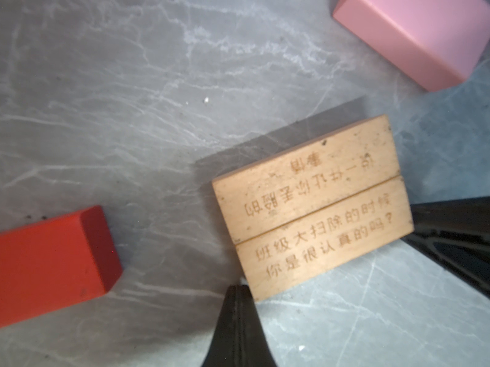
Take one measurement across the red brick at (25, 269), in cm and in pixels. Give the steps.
Actual size: about 3.0 cm
Endpoints: (13, 229), (40, 314)
Size in pixels = sqrt((40 - 13)^2 + (314 - 229)^2) = 89 px
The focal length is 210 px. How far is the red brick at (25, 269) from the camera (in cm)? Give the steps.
Distance = focal length * actual size / size in pixels = 210 * 3.0 / 89 = 7.1 cm
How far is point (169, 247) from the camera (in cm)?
9.2
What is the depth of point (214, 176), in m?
0.091
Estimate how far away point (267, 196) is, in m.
0.080
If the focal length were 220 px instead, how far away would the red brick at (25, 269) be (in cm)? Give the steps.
Distance = focal length * actual size / size in pixels = 220 * 3.0 / 89 = 7.4 cm
